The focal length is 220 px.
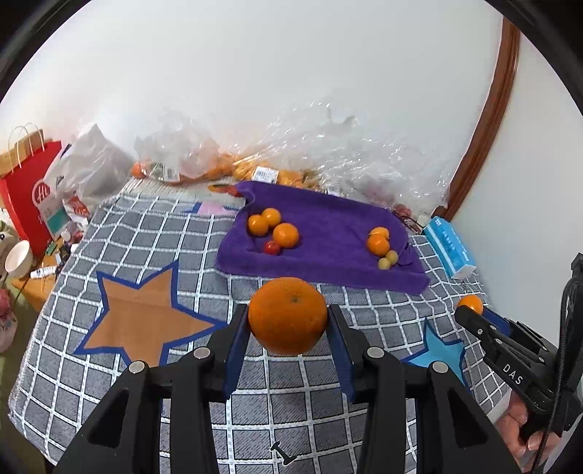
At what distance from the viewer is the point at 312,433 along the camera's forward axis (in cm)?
17.5

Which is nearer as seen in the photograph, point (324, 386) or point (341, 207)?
point (324, 386)

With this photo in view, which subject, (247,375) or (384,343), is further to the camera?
(384,343)

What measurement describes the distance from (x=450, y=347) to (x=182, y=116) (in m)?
0.610

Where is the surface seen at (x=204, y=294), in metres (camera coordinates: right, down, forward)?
(-0.103, 0.051, 0.263)

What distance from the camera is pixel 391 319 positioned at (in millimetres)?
312

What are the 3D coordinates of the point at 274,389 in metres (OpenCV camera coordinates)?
(-0.014, 0.141, 0.202)

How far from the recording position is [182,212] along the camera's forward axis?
36.7cm

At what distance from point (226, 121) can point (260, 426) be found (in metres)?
0.591

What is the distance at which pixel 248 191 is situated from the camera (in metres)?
0.371

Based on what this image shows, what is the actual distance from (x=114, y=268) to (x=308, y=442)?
0.326 meters

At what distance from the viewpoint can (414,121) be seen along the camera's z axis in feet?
1.579

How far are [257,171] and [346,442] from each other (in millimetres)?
512

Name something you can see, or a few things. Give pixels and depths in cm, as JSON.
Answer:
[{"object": "grey checked cloth", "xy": [153, 233], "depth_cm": 31.6}, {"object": "large orange", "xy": [288, 315], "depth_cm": 10.2}]

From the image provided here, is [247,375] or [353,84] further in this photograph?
[353,84]

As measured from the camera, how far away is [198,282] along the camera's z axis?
0.897 ft

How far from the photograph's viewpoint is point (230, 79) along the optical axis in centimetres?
39.4

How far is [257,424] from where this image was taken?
0.564 feet
